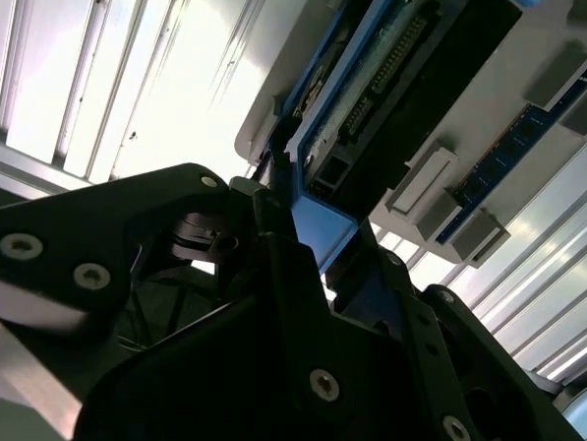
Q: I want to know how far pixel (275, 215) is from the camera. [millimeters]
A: 110 mm
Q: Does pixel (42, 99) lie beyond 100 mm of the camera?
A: yep
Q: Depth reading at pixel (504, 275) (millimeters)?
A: 340 mm
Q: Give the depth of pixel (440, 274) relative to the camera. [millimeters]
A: 338 mm
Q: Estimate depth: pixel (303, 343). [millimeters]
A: 69 mm
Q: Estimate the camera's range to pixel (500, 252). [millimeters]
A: 327 mm
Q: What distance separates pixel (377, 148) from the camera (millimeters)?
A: 110 mm
